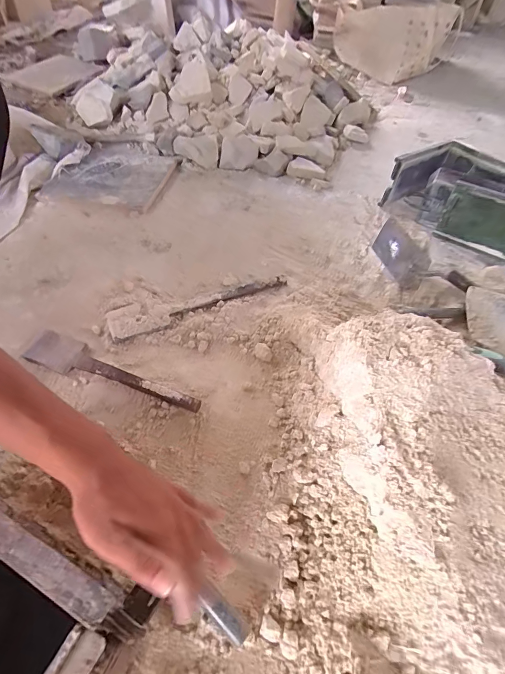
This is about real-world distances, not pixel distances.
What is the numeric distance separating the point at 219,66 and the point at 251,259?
0.727 metres

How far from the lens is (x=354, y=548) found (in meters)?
0.379

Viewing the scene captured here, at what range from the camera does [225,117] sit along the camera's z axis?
97.6 cm

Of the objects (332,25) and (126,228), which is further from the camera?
(332,25)

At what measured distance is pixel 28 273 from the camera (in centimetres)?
62.7

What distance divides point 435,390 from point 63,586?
41.5 centimetres

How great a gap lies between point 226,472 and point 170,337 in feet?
0.751

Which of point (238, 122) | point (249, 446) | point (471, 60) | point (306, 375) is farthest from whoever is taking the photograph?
point (471, 60)

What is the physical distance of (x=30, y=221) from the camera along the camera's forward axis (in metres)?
0.723

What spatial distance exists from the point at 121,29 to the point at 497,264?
1404mm

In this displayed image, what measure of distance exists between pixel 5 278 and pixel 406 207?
86.5 centimetres

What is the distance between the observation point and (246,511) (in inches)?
16.62

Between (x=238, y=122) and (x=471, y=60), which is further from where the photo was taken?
(x=471, y=60)

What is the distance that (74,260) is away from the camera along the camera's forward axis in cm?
66.6

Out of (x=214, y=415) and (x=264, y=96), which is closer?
(x=214, y=415)

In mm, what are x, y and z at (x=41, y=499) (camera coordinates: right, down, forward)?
(-238, 183, 396)

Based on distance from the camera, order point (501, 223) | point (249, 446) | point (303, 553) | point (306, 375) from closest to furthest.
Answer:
1. point (303, 553)
2. point (249, 446)
3. point (306, 375)
4. point (501, 223)

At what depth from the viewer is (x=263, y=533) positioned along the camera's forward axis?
0.405 metres

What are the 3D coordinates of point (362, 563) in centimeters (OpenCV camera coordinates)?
(11.5, 23.6, 36.7)

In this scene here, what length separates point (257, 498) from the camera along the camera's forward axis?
0.431 m

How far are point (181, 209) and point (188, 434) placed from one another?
534 mm

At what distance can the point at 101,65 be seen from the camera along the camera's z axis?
114.9 cm

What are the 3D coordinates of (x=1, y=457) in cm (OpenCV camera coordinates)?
(-30.4, 14.6, 42.6)
